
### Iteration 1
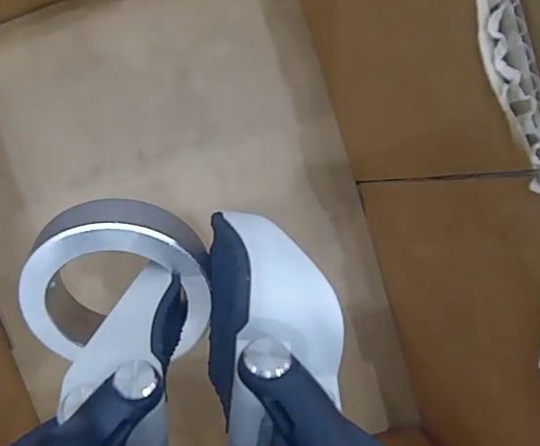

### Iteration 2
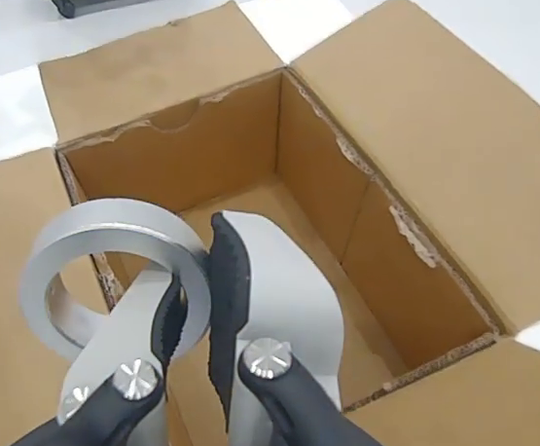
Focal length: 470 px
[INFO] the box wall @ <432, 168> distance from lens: 15 inches.
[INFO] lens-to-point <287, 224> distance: 21 inches.
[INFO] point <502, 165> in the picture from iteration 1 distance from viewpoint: 5 inches.
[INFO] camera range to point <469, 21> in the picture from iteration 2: 72 inches.
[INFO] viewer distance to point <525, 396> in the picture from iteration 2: 10 inches.
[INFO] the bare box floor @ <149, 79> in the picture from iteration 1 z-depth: 10 inches.
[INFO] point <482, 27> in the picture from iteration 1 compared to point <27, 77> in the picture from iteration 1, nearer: Point <482, 27> in the picture from iteration 1.
